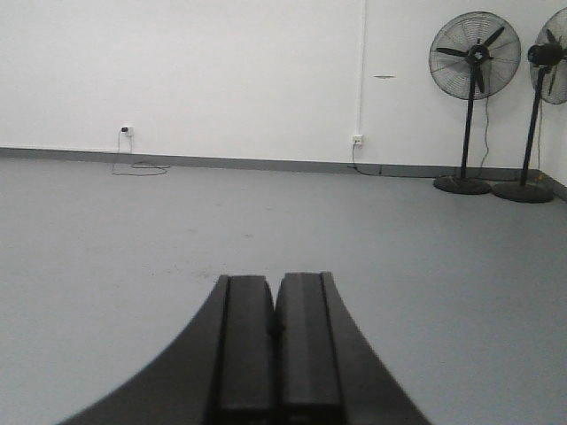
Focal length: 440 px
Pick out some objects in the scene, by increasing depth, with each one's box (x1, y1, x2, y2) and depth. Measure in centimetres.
1. black pedestal fan: [493, 8, 567, 203]; 287.3 cm
2. black pedestal fan: [430, 12, 521, 195]; 309.9 cm
3. white wall power outlet: [352, 135, 363, 147]; 366.0 cm
4. white wall power outlet: [120, 126, 134, 137]; 407.8 cm
5. black power cord: [112, 129, 171, 177]; 410.0 cm

